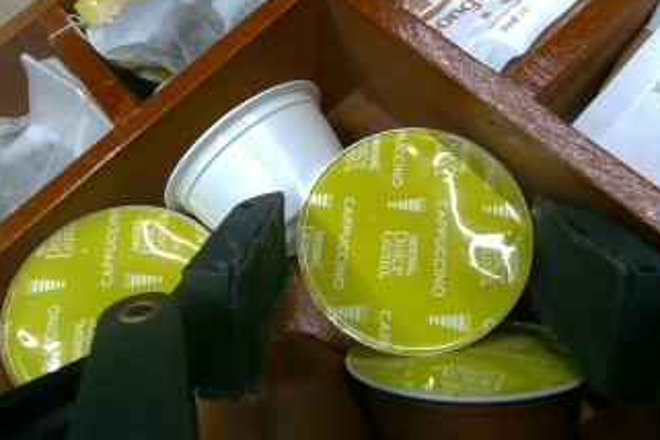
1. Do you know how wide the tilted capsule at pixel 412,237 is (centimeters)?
I'd estimate 4.6 centimeters.
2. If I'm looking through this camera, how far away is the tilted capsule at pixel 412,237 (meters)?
0.099 meters or so.
